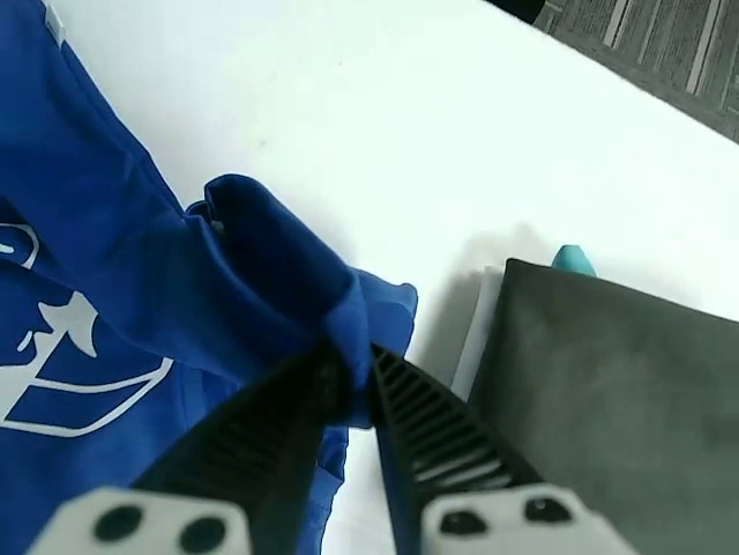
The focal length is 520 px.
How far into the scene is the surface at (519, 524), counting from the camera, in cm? Close to 7.3 cm.
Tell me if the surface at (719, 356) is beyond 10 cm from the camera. Yes
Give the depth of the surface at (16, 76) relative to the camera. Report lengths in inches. It's roughly 9.0 in from the lens.
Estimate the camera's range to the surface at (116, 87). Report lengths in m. Depth: 0.253 m.
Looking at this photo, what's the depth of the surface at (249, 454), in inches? 3.6 in.
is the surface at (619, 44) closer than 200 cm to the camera Yes
